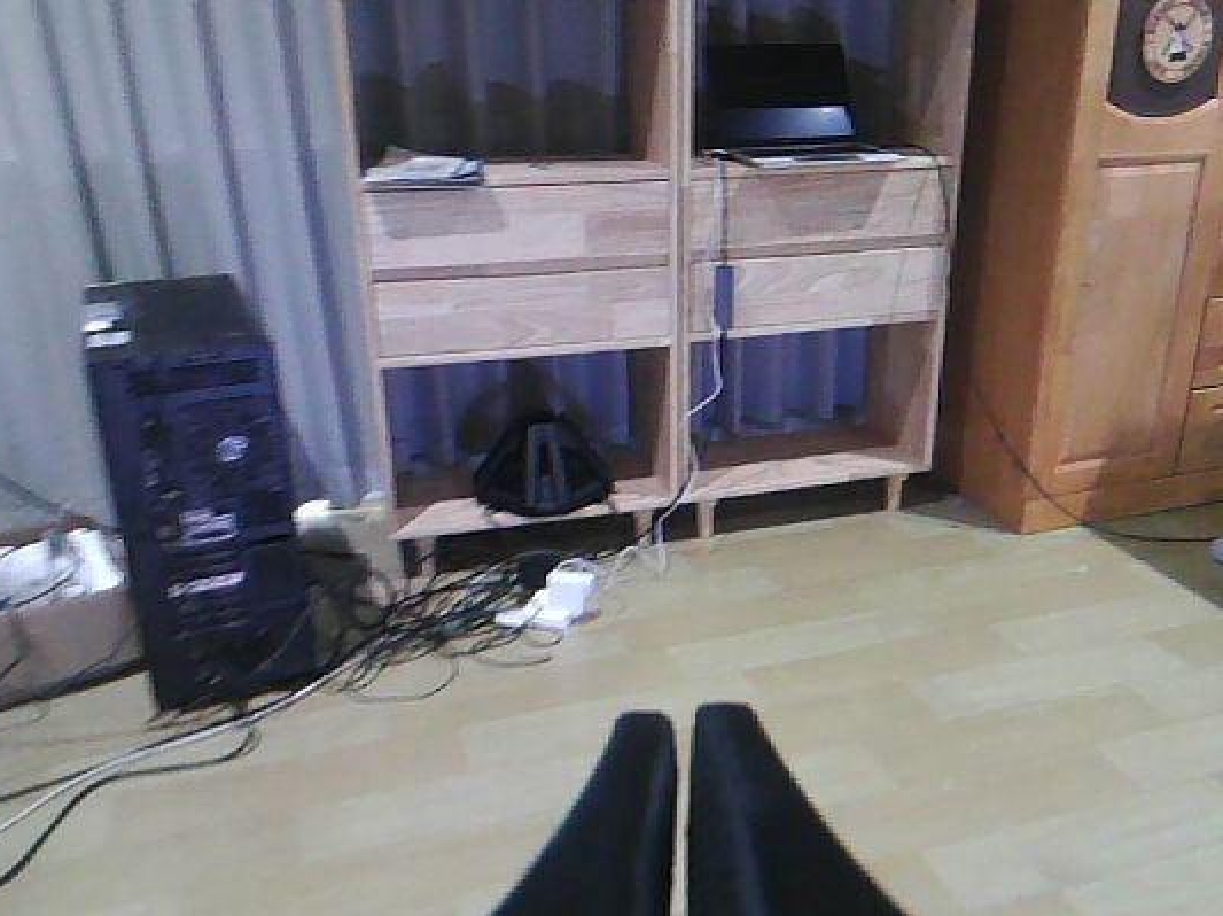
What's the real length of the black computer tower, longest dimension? 0.71 metres.
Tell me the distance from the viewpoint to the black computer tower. 1.59 metres.
